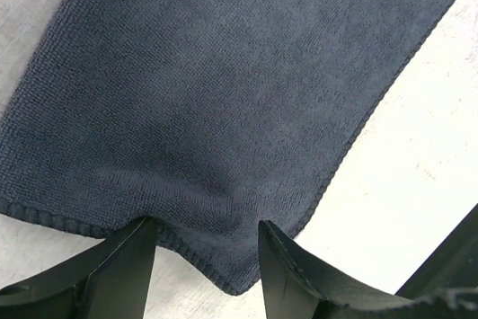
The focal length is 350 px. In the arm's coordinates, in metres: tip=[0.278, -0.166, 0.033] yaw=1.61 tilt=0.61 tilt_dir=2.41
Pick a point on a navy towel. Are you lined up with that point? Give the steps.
Navy towel: pixel (198, 98)
Spot straight below the gripper: (196, 214)
Offset right in the picture ≈ 0.004 m
Offset up in the picture ≈ 0.050 m
Picture right, in the arm's axes = (cos(yaw), sin(yaw)) = (cos(1.61), sin(1.61)) = (-0.039, 0.999)
Picture up, in the arm's axes = (-sin(yaw), cos(yaw)) = (-0.999, -0.039)
Move = offset right · picture right + offset up · picture up = 0.004 · (-0.039, 0.999) + 0.050 · (-0.999, -0.039) = (-0.050, 0.002) m
New position = tip + move = (0.278, -0.166) + (-0.050, 0.002) = (0.228, -0.164) m
Length of the move = √((-0.050)² + 0.002²) = 0.050 m
Lined up (within 0.02 m)? 0.050 ≥ 0.02, so no
